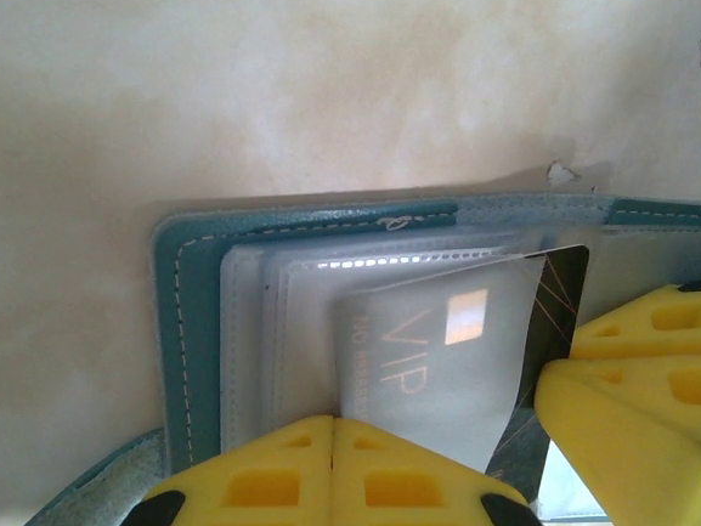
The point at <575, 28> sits 10 cm from the camera.
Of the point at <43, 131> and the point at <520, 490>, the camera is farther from the point at <520, 490>.
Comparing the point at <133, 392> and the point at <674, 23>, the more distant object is the point at <674, 23>.
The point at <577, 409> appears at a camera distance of 10 cm.
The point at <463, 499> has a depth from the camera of 6 cm.
